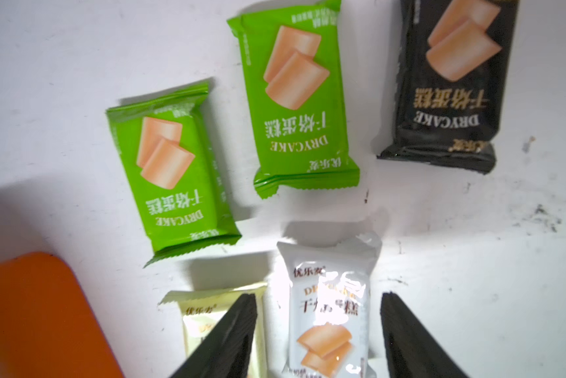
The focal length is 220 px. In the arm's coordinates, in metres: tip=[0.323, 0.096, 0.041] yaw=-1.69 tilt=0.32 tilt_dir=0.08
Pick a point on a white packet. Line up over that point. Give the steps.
White packet: pixel (329, 273)
Spot straight below the gripper: (319, 278)
Gap right in the image: about 0.006 m
Gap up in the image: about 0.003 m
Image right, in the arm's axes = (cos(yaw), sin(yaw)) = (cos(-1.69), sin(-1.69)) = (-0.119, -0.993)
Image up, in the arm's axes = (-sin(yaw), cos(yaw)) = (0.993, -0.119)
Move = gap right * image right + gap up * image up = 0.006 * (-0.119, -0.993) + 0.003 * (0.993, -0.119) = (0.002, -0.006) m
New position = tip + move = (0.323, 0.096) + (0.002, -0.006) = (0.325, 0.090) m
Distance to move = sqrt(0.002^2 + (-0.006)^2) = 0.006 m
Lined up before moving (within 0.02 m)? 0.006 < 0.02, so yes
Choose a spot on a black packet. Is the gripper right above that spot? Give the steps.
Black packet: pixel (452, 72)
Spot straight below the gripper: (319, 278)
Gap right in the image: about 0.055 m
Gap up in the image: about 0.092 m
Image right, in the arm's axes = (cos(yaw), sin(yaw)) = (cos(-1.69), sin(-1.69)) = (-0.119, -0.993)
Image up, in the arm's axes = (-sin(yaw), cos(yaw)) = (0.993, -0.119)
Move = gap right * image right + gap up * image up = 0.055 * (-0.119, -0.993) + 0.092 * (0.993, -0.119) = (0.085, -0.066) m
New position = tip + move = (0.323, 0.096) + (0.085, -0.066) = (0.408, 0.030) m
Distance to move = sqrt(0.085^2 + (-0.066)^2) = 0.108 m
Lined up (within 0.02 m)? 0.108 >= 0.02, so no
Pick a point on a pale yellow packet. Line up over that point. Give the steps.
Pale yellow packet: pixel (204, 305)
Spot straight below the gripper: (319, 278)
Gap right in the image: about -0.061 m
Gap up in the image: about -0.018 m
Image right, in the arm's axes = (cos(yaw), sin(yaw)) = (cos(-1.69), sin(-1.69)) = (-0.119, -0.993)
Image up, in the arm's axes = (-sin(yaw), cos(yaw)) = (0.993, -0.119)
Move = gap right * image right + gap up * image up = -0.061 * (-0.119, -0.993) + (-0.018) * (0.993, -0.119) = (-0.011, 0.063) m
New position = tip + move = (0.323, 0.096) + (-0.011, 0.063) = (0.312, 0.159) m
Distance to move = sqrt((-0.011)^2 + 0.063^2) = 0.064 m
Lined up before moving (within 0.02 m)? 0.064 >= 0.02, so no
